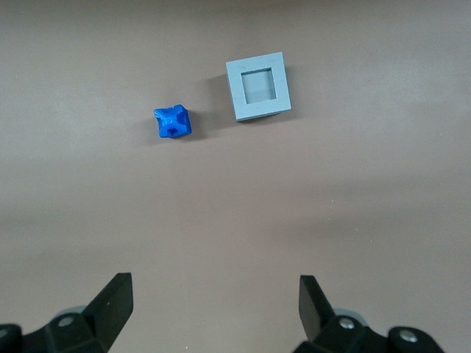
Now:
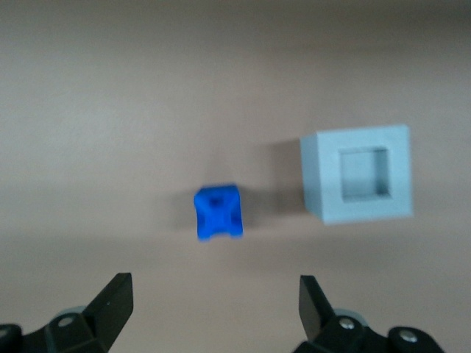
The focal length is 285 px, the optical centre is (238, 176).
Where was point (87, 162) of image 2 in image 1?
[86, 104]
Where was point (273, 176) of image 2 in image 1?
[211, 101]
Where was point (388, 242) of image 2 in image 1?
[295, 139]
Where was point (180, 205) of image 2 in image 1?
[151, 127]
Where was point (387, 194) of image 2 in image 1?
[276, 98]
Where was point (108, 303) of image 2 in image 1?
on the gripper
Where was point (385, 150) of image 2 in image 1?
[270, 69]
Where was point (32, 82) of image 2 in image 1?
[40, 53]
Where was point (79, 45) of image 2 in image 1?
[69, 24]
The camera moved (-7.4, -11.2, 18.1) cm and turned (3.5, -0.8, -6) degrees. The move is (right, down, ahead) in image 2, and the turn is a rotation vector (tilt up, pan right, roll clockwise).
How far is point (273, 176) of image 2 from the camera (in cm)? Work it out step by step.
In image 1: (211, 101)
Lens distortion: small
With the camera's turn undone = (211, 101) rotated by (-3.5, 0.8, 6) degrees = (222, 117)
Parallax in y = 117 - 176 = -59 px
Pixels from centre = 117 - 176 = -59 px
Depth = (focal length * move down - pixels from centre * move ahead) / parallax = (285 * (-11.2) - (-59) * 18.1) / (-59) = (-3192 - (-1067.9)) / (-59) = -2124.1 / (-59) = 36.0 cm
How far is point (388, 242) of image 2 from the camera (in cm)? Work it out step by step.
In image 1: (295, 139)
Lens distortion: small
With the camera's turn undone = (295, 139) rotated by (-3.5, 0.8, 6) degrees = (301, 163)
Parallax in x = 301 - 388 = -87 px
Pixels from centre = 301 - 238 = 63 px
Depth = (focal length * move right - pixels from centre * move ahead) / parallax = (285 * (-7.4) - 63 * 18.1) / (-87) = (-2109 - 1140.3) / (-87) = -3249.3 / (-87) = 37.3 cm
